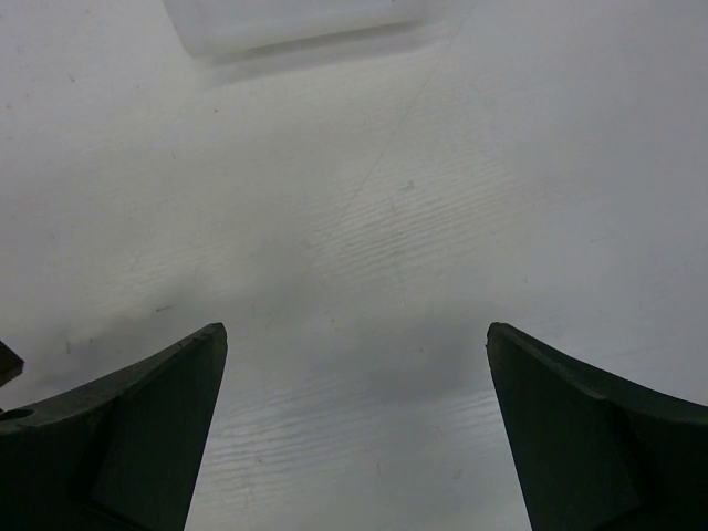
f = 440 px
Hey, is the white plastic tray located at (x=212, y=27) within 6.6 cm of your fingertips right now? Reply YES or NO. NO
